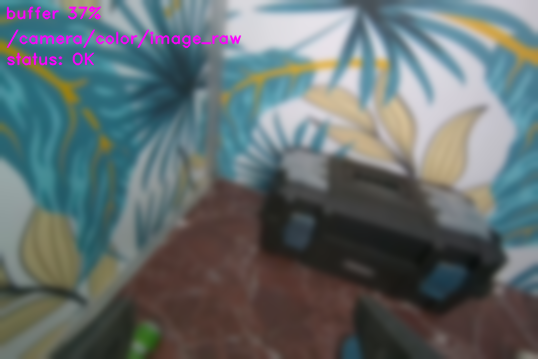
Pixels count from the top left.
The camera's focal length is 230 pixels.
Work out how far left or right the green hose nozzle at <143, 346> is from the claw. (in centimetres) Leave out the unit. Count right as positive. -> -14.7
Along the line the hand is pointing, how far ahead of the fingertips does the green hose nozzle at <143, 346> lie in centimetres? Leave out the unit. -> 13.1
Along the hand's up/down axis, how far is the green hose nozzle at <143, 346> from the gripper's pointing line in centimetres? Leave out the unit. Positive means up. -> -27.3
